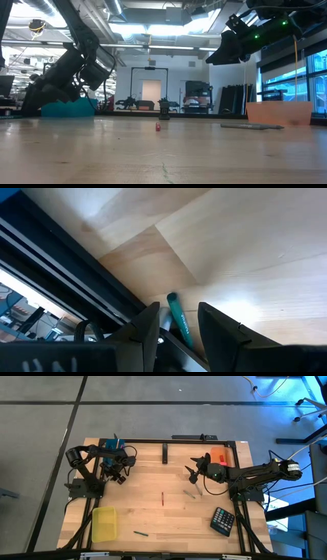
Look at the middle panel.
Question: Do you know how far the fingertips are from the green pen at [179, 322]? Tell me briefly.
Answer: The Euclidean distance from the gripper fingertips to the green pen at [179, 322] is 0.9 in.

